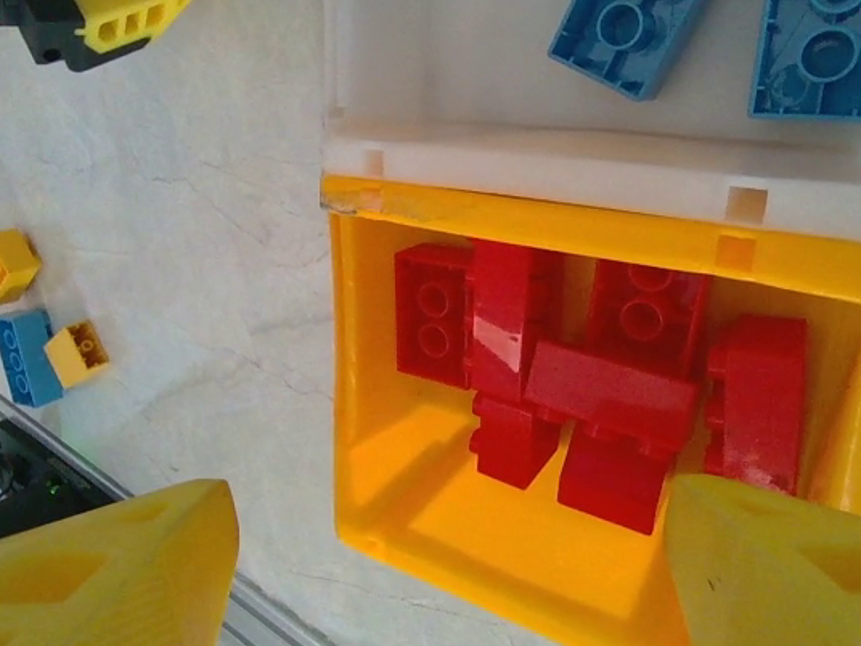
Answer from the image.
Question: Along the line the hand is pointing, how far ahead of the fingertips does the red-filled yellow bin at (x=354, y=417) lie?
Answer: Roughly 122 mm

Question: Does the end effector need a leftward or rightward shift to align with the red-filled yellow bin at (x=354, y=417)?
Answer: Left

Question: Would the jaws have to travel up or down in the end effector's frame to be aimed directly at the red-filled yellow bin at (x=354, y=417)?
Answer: Down

